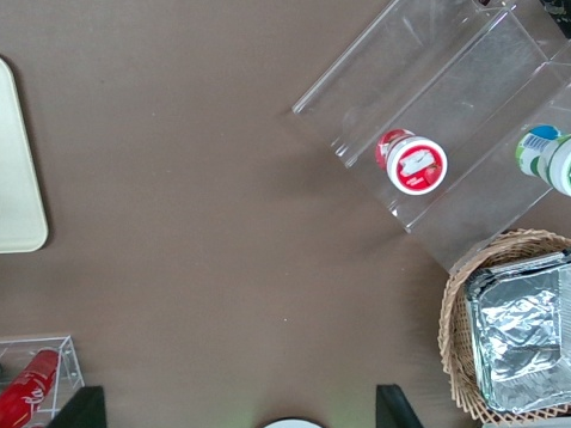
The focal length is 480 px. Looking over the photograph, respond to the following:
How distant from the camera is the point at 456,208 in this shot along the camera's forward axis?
1.982ft

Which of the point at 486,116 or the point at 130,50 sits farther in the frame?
the point at 486,116

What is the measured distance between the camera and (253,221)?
635mm

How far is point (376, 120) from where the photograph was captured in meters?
0.600

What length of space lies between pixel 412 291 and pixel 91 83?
0.505m

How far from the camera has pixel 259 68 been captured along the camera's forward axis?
1.892ft

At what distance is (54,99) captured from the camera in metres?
0.577

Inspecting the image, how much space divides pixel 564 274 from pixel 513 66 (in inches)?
10.30

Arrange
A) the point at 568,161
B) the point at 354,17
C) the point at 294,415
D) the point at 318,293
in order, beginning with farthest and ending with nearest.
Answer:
the point at 294,415
the point at 318,293
the point at 354,17
the point at 568,161

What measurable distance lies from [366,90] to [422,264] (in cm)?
25.3

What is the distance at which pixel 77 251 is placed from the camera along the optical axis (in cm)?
64.1

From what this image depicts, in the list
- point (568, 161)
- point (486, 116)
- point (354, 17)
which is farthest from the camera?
point (486, 116)

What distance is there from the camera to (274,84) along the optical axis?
58.3 cm

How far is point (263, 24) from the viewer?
563 mm

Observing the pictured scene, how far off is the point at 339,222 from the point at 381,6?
0.267m

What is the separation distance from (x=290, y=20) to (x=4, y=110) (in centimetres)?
36.1

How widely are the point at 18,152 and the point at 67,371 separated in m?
0.328

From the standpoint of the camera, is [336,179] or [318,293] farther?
[318,293]

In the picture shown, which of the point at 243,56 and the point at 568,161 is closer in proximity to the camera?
the point at 568,161

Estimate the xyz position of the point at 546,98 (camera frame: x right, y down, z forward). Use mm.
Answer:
(318, -140, 594)

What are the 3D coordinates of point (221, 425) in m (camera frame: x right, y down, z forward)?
(-0.101, 0.334, 0.742)

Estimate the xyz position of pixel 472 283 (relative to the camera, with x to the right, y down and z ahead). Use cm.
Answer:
(23.3, 8.8, 59.8)

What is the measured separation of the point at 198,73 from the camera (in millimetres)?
576
